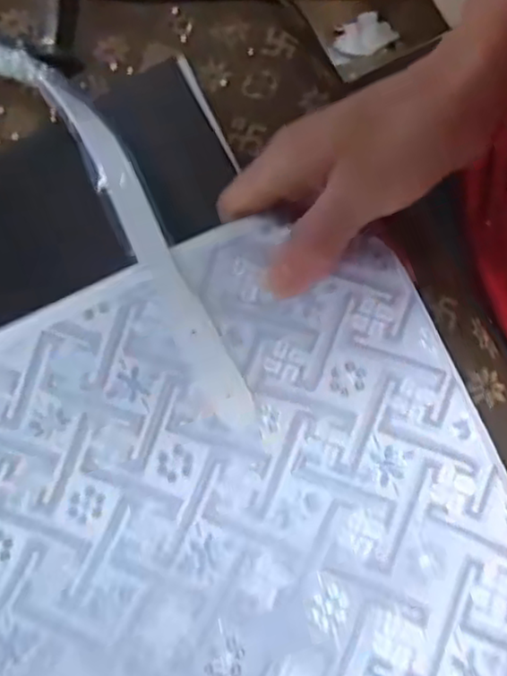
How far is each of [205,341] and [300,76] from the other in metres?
0.175

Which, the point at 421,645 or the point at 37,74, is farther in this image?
the point at 37,74

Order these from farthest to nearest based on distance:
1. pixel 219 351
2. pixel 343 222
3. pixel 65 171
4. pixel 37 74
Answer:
1. pixel 65 171
2. pixel 37 74
3. pixel 219 351
4. pixel 343 222

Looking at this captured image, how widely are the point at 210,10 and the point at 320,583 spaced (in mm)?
321

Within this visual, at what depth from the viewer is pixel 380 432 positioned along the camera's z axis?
0.322m

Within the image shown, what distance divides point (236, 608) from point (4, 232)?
25.3cm

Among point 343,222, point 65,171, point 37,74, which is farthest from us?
point 65,171

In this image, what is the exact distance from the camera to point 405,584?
11.96 inches

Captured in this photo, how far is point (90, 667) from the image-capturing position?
0.331m

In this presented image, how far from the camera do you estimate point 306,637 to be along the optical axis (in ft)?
1.004

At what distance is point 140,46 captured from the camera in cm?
40.9

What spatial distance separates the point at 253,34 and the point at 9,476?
270mm

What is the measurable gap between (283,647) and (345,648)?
0.085ft

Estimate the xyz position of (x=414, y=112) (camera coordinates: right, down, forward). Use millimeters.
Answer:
(69, -97, 270)

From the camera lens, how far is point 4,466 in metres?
0.357

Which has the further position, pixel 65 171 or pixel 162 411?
pixel 65 171

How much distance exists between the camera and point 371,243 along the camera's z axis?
31.2 centimetres

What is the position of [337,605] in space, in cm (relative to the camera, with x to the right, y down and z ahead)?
(3.8, 10.9, 30.8)

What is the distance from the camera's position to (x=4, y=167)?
0.417m

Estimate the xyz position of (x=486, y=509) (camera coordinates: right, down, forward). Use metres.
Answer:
(0.105, 0.074, 0.303)

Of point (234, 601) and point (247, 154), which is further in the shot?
point (247, 154)

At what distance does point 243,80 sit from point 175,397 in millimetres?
189

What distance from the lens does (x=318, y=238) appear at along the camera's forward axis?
0.946ft
